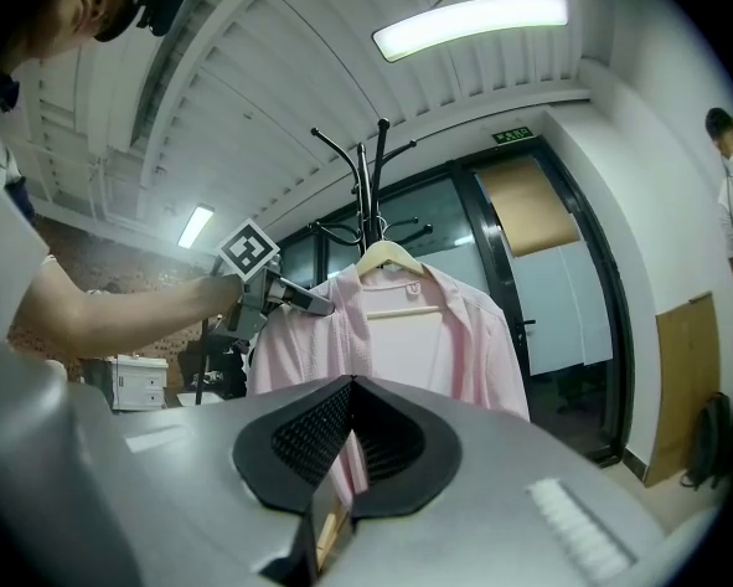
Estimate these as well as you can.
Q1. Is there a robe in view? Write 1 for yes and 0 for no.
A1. 1

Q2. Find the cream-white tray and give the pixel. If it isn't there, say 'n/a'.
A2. n/a

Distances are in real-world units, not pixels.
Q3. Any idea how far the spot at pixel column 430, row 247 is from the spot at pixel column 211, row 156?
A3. 2.4 m.

